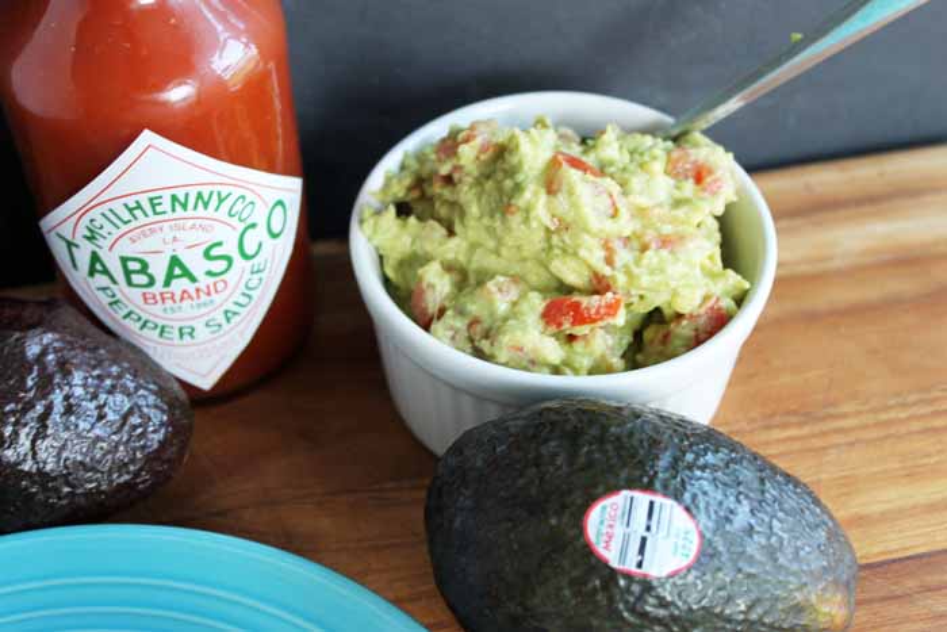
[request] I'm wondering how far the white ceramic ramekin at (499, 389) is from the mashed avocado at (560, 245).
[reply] Somewhere around 1.4 inches.
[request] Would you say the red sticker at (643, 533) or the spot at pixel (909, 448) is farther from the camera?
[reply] That's the spot at pixel (909, 448).
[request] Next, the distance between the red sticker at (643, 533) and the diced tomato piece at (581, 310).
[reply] Close to 2.4 inches.
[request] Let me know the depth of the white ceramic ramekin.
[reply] That's 15.0 inches.
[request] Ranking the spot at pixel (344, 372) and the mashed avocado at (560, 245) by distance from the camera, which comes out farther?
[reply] It's the spot at pixel (344, 372).
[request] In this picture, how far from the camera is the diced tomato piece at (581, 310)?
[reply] Looks like 15.0 inches.
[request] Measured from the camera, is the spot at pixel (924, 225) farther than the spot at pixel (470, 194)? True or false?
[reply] True
